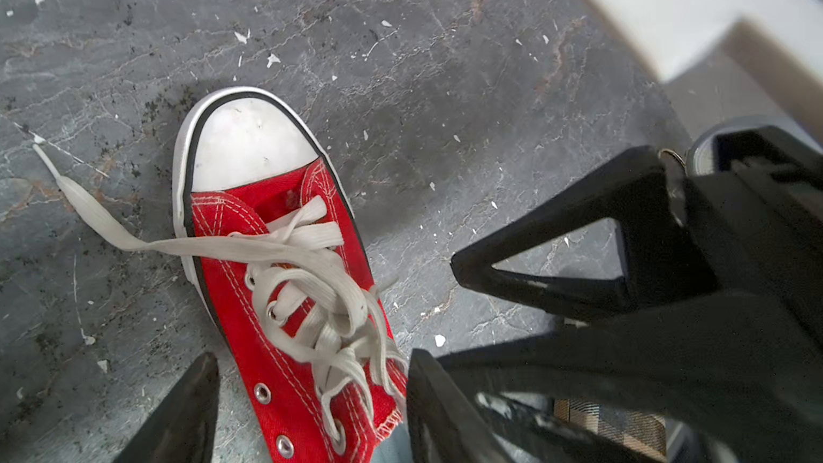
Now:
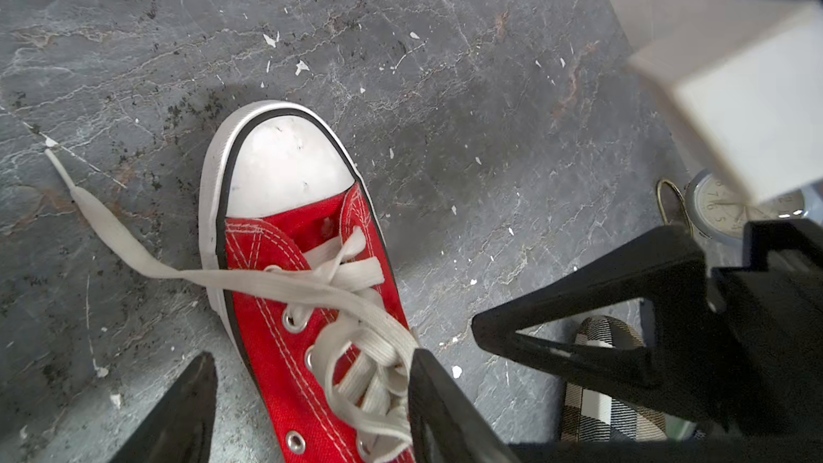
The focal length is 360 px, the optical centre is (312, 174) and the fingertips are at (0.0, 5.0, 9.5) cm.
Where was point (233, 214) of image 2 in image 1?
[197, 189]
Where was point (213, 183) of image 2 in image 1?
[180, 163]
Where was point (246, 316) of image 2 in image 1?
[214, 280]
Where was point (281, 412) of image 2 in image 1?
[249, 367]
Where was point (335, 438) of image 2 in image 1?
[296, 385]
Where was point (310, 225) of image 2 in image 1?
[274, 198]
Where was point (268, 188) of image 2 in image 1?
[229, 163]
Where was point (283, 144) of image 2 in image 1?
[243, 124]
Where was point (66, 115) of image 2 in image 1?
[52, 115]
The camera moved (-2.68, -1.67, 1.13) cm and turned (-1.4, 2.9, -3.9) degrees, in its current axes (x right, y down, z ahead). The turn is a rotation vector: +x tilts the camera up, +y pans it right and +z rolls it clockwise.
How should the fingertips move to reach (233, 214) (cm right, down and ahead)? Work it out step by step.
In image 1: (197, 189)
Lens distortion: small
Without the rotation = (197, 189) rotated by (1.4, -2.9, 3.9) degrees = (176, 172)
Parallax in x = 176 - 233 = -57 px
Pixels from centre = 176 - 312 = -136 px
Depth = (focal length * move right - pixels from centre * move ahead) / parallax = (360 * (-2.68) - (-136) * 1.13) / (-57) = (-964.8 - (-153.68)) / (-57) = -811.12 / (-57) = 14.2 cm
Right of the camera = (x - centre x) * depth / focal length = (233 - 312) * 14.2 / 360 = -3.1 cm
Down from the camera = (y - centre y) * depth / focal length = (214 - 174) * 14.2 / 360 = 1.6 cm
Offset = (right, down, depth) - fingertips = (-3.1, 1.6, 14.2) - (0.0, 5.0, 9.5) = (-3.1, -3.4, 4.7) cm
If I closed now, would that point be between the fingertips? no
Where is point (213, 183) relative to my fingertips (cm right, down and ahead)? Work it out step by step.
In image 1: (180, 163)
Lens distortion: small
Without the rotation = (180, 163) rotated by (1.4, -2.9, 3.9) degrees = (160, 144)
Parallax in x = 160 - 213 = -53 px
Pixels from centre = 160 - 312 = -152 px
Depth = (focal length * move right - pixels from centre * move ahead) / parallax = (360 * (-2.68) - (-152) * 1.13) / (-53) = (-964.8 - (-171.76)) / (-53) = -793.04 / (-53) = 15.0 cm
Right of the camera = (x - centre x) * depth / focal length = (213 - 312) * 15.0 / 360 = -4.1 cm
Down from the camera = (y - centre y) * depth / focal length = (183 - 174) * 15.0 / 360 = 0.4 cm
Offset = (right, down, depth) - fingertips = (-4.1, 0.4, 15.0) - (0.0, 5.0, 9.5) = (-4.1, -4.6, 5.5) cm
If I closed now, would that point be between the fingertips? no
